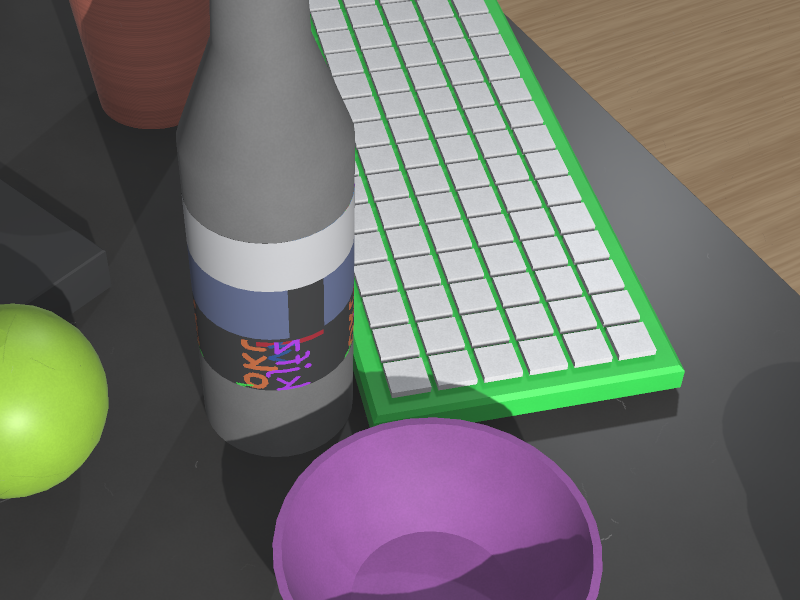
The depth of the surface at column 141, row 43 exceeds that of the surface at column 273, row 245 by 0.176 metres.
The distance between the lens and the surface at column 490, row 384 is 0.560 metres.
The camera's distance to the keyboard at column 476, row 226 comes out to 0.621 metres.
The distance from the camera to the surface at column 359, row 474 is 0.513 metres.
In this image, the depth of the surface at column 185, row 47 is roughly 0.656 metres.
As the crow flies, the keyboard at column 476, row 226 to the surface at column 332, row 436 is 0.124 metres.
